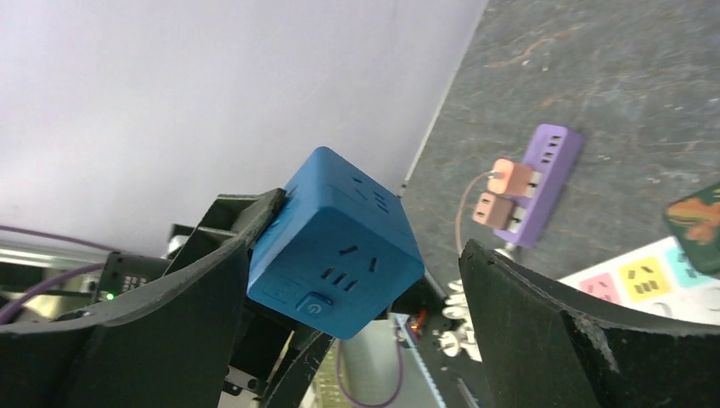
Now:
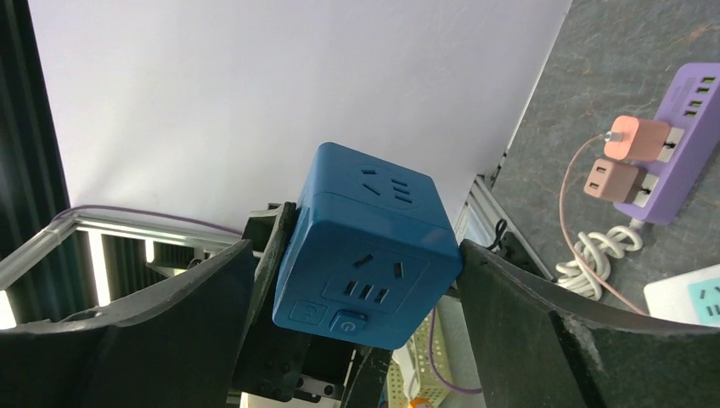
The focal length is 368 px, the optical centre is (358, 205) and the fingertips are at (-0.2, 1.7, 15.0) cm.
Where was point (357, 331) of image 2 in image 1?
[319, 315]
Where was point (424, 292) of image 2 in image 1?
[386, 290]
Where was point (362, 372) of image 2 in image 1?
[295, 367]
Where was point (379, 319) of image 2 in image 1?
[341, 307]
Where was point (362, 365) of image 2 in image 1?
[297, 359]
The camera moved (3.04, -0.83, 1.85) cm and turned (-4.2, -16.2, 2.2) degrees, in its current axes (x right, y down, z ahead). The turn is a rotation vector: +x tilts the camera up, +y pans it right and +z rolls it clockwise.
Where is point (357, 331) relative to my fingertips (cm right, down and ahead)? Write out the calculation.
Same point in image 1: (319, 315)
Lens distortion: small
Corrected for the turn = (319, 315) rotated by (4.2, 16.2, -2.2) degrees = (427, 287)
Shift in x = 427 - 357 = 70 px
Pixels from centre = 427 - 358 = 69 px
Depth = (focal length × move right - pixels from centre × move ahead) / shift = (368 × 3.04 - 69 × 1.85) / 70 = (1118.72 - 127.65) / 70 = 991.07 / 70 = 14.2 cm
Right of the camera = (x - centre x) × depth / focal length = (357 - 358) × 14.2 / 368 = 0.0 cm
Down from the camera = (y - centre y) × depth / focal length = (331 - 205) × 14.2 / 368 = 4.9 cm
From the fingertips = (right, down, depth) - fingertips = (0.0, 4.9, 14.2) - (-0.2, 1.7, 15.0) = (0.2, 3.2, -0.8) cm
If I closed now, would that point be between the fingertips? maybe
